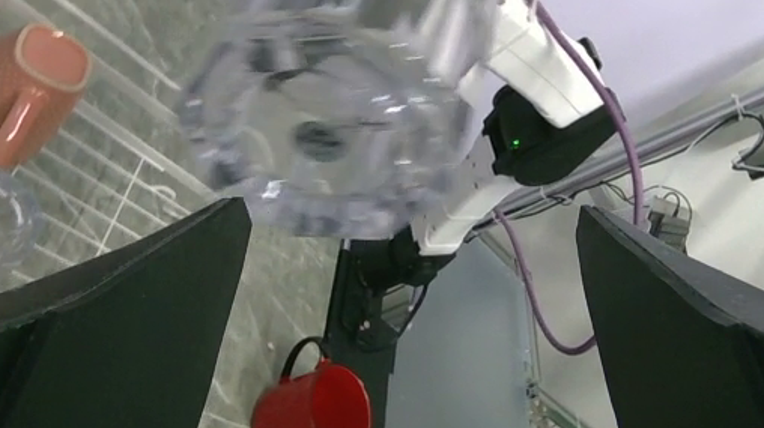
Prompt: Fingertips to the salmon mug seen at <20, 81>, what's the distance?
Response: 361 mm

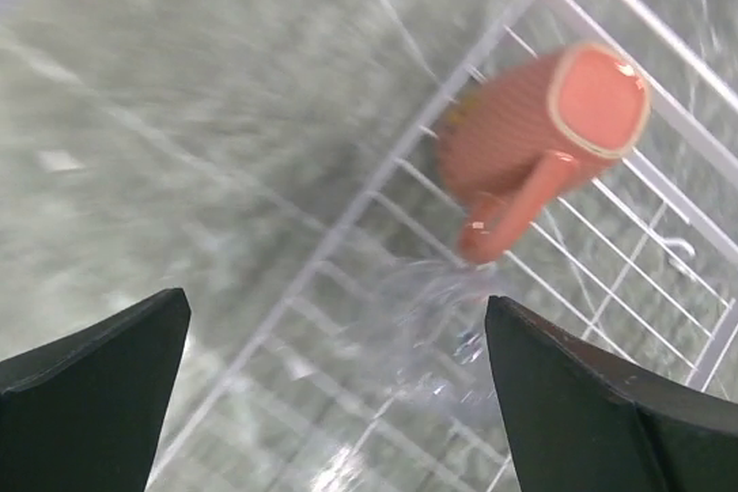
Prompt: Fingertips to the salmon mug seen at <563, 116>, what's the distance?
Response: 146 mm

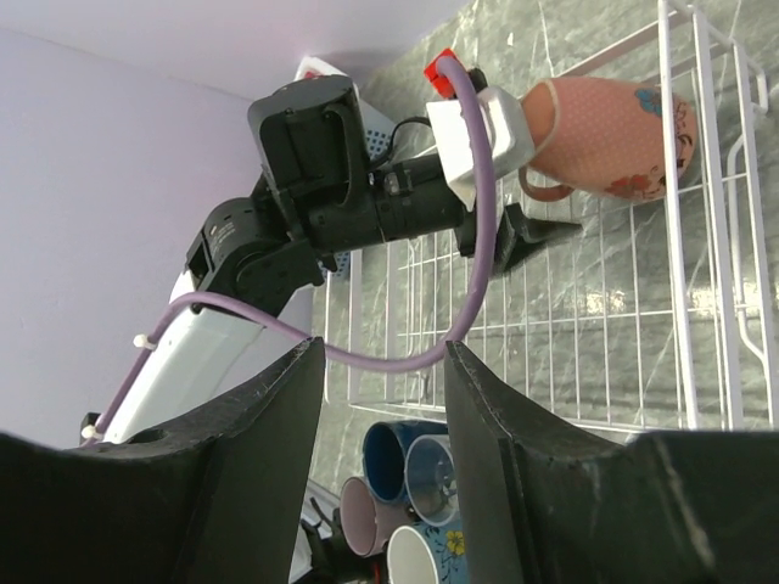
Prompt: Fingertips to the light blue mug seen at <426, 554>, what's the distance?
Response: 401 mm

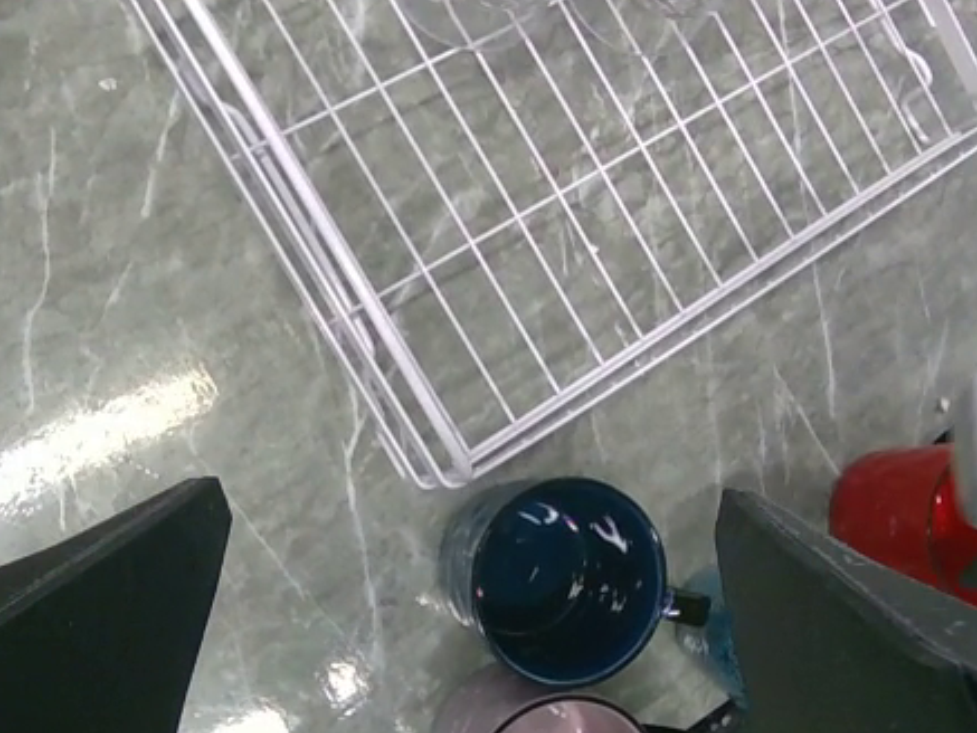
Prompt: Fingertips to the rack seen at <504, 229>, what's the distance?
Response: 336 mm

